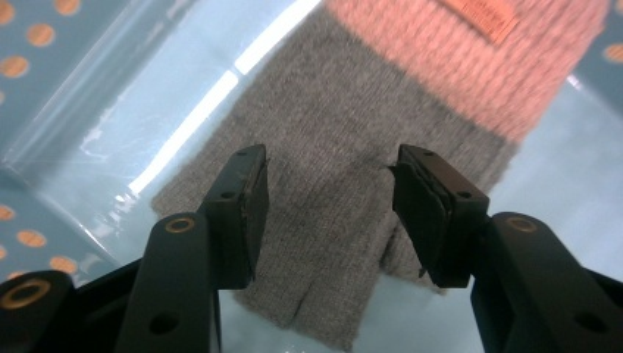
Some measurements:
The depth of point (454, 206) is 7.5 centimeters.
Of the pair point (182, 22) and point (40, 38), the one farther out is point (182, 22).
For point (287, 86) versus point (182, 243), the deeper object is point (287, 86).
Relative to the camera, point (116, 239) sits at a depth of 14.5 centimeters.
Point (190, 113) is at a depth of 14.5 centimeters.
The direct distance between point (40, 38) and point (190, 113) works out to 5.9 centimeters.
Going straight from point (182, 22) to point (287, 86) covers 5.5 centimeters.
